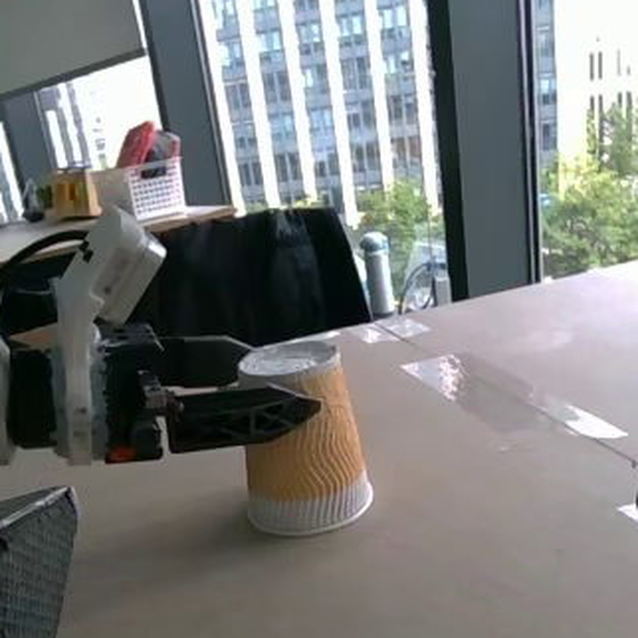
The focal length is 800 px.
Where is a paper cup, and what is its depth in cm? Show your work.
Pixel: (306, 480)
Edges: (300, 341), (312, 533)
Span in pixels = √((312 - 300)² + (533 - 341)²) = 192 px
Real span ≈ 9.9 cm
Distance = focal length × real span / span in pixels = 800 × 9.9 / 192 = 41.2 cm
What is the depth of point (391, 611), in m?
0.335
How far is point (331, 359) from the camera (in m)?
0.391
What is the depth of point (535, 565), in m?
0.346
